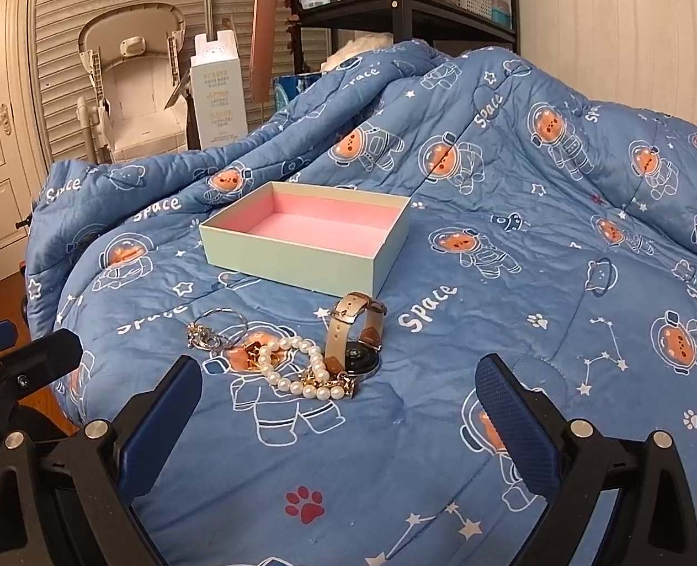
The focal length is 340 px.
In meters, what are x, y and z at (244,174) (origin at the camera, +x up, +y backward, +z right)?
(0.164, -0.482, -0.158)

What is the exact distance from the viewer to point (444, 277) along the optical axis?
335mm

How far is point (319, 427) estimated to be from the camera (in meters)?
0.200

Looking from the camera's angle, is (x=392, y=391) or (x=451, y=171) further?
(x=451, y=171)

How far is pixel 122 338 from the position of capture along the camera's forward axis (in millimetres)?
250

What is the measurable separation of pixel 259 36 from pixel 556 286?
0.912m

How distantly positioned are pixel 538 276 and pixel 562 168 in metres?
0.243

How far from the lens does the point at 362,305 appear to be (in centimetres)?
22.7

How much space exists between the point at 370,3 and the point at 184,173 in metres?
0.687

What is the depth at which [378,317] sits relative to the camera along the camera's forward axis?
0.264 metres

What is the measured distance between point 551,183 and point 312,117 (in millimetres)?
404

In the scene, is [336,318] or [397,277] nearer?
[336,318]

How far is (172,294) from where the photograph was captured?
0.315m

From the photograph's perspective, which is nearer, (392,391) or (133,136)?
(392,391)

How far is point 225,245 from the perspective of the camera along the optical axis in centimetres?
33.9

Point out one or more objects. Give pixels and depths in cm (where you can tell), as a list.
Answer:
- blue space-print quilt (531, 289): 31.2 cm
- pearl bracelet (302, 364)
- beige strap (338, 342): 22.7 cm
- silver ring chain (216, 334)

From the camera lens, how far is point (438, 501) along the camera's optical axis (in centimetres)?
15.6

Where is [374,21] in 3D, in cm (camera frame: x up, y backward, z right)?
(83.3, -84.8, 9.4)
